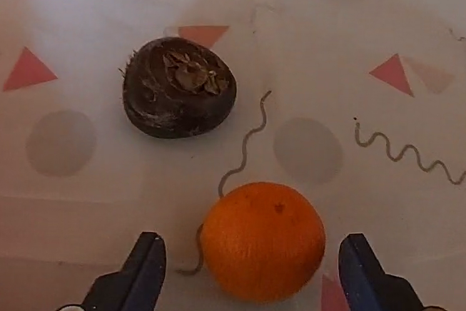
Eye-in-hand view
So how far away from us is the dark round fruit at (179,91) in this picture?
139 mm
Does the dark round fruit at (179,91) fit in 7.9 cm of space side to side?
Yep
